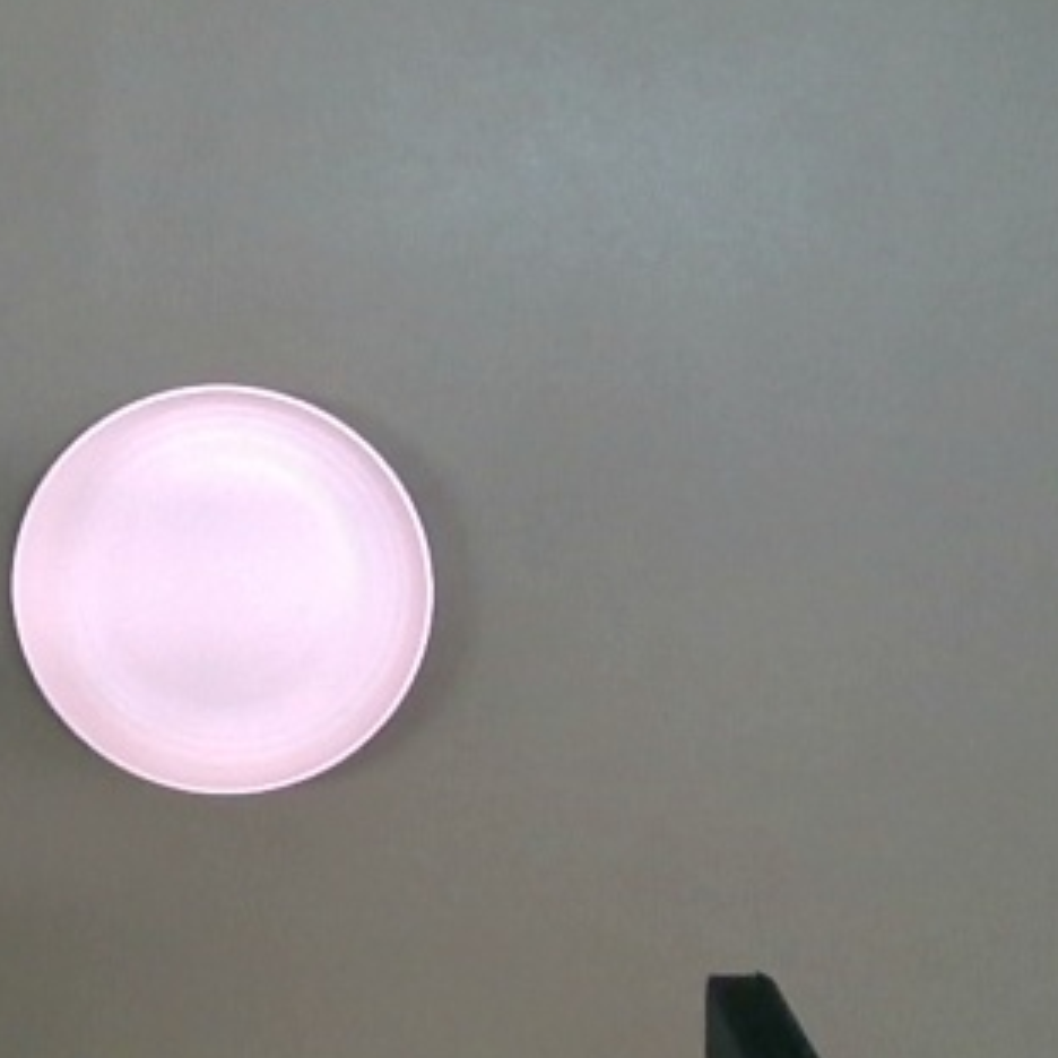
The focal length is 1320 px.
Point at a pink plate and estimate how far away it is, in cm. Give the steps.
Position in the image: (222, 554)
Edge pixels: (11, 590), (432, 590)
Span in the image = 432 - 11 = 421 px
Physical span ≈ 19.8 cm
Distance from the camera = focal length · physical span / span in the image = 1320 · 19.8 / 421 = 62.1 cm
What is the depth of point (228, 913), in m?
0.67
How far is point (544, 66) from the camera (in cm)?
60.8
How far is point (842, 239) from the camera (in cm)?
62.6
